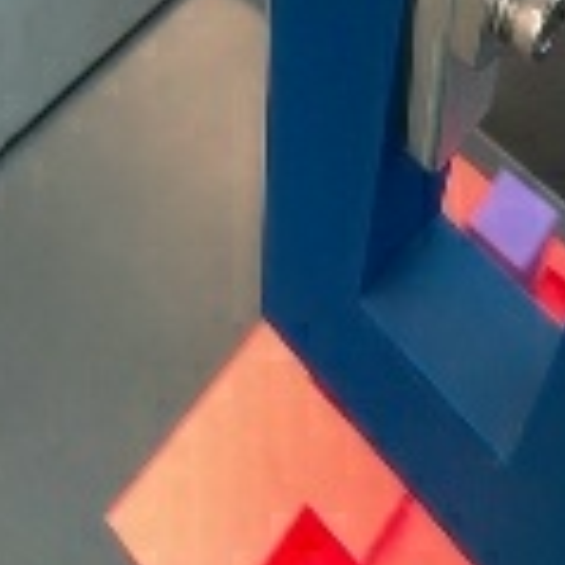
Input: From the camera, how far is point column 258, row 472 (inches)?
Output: 13.6
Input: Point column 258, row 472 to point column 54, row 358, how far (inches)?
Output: 6.0
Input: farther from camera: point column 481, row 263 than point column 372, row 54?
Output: Yes
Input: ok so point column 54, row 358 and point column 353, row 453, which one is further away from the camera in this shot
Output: point column 54, row 358
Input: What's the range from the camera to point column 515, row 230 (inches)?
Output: 12.7
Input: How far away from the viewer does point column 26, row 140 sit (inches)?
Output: 19.6
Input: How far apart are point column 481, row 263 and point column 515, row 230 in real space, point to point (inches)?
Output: 6.5
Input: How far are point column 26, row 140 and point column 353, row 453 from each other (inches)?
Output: 11.2
